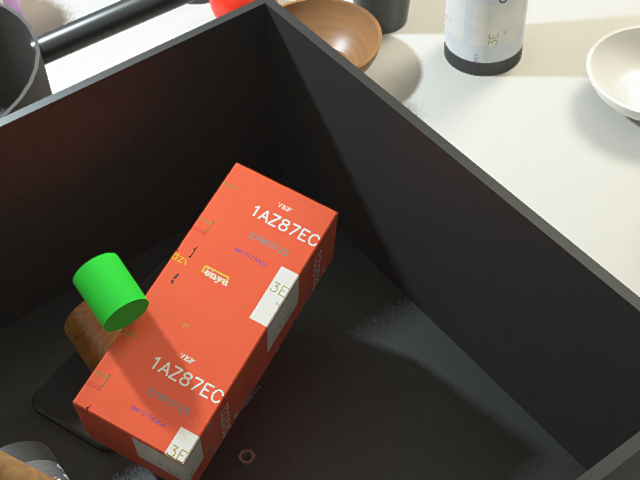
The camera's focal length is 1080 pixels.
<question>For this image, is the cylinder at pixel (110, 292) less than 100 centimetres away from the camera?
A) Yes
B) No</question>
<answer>A</answer>
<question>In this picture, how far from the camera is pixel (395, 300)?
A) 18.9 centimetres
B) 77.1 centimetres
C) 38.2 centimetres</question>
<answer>B</answer>
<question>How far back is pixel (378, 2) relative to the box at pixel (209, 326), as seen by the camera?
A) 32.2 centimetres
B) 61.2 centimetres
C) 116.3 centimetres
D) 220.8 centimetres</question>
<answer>A</answer>
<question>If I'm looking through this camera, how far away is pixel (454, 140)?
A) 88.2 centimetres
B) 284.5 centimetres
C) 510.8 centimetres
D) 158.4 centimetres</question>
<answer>A</answer>
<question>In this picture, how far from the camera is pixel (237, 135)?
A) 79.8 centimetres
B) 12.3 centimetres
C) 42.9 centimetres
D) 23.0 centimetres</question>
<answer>A</answer>
